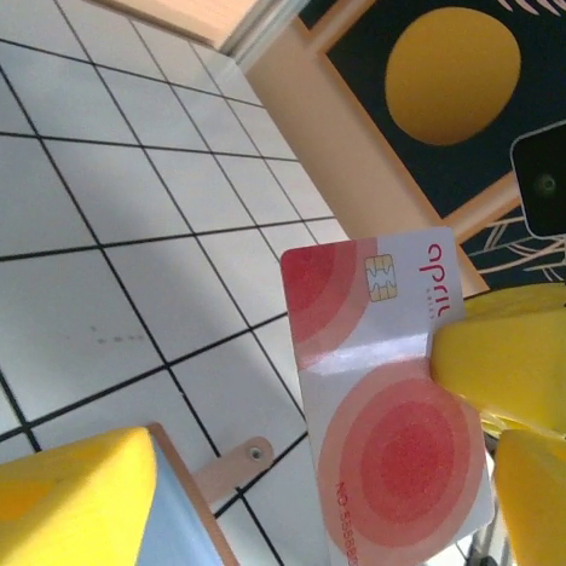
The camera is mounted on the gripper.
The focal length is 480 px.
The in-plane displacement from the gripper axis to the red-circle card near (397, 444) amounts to 0.8 inches to the right and 0.8 inches down.
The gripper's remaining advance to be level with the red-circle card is 0.9 inches.
